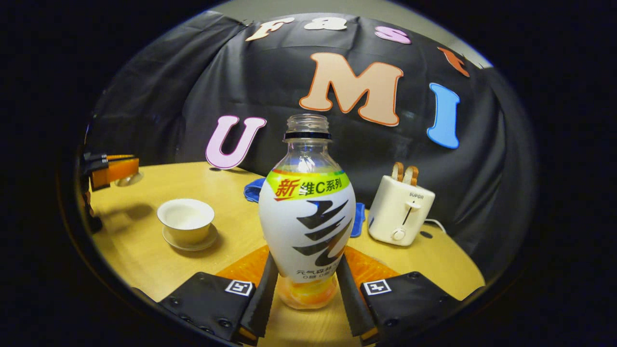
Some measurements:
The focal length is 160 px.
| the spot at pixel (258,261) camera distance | 9.9 centimeters. |
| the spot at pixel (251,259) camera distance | 10.1 centimeters. |
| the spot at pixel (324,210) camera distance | 7.7 centimeters. |
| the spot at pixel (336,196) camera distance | 8.2 centimeters. |
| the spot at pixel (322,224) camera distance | 7.7 centimeters. |
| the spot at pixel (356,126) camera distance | 56.1 centimeters. |
